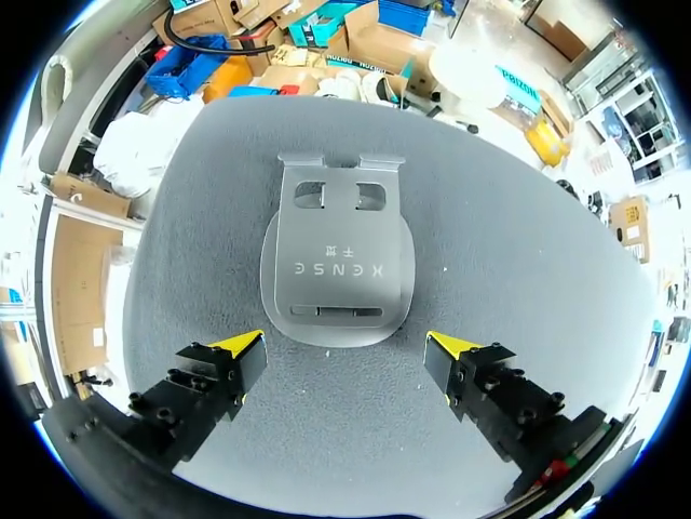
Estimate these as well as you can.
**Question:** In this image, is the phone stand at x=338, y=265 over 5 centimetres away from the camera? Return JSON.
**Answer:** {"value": true}

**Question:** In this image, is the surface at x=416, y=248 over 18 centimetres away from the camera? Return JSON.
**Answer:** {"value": false}

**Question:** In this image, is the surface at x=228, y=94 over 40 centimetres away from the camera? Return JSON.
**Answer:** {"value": true}

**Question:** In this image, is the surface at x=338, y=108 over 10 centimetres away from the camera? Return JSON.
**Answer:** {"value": true}

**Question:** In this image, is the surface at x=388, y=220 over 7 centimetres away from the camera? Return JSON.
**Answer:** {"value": true}

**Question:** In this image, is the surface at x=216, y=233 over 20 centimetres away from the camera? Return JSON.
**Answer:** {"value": false}

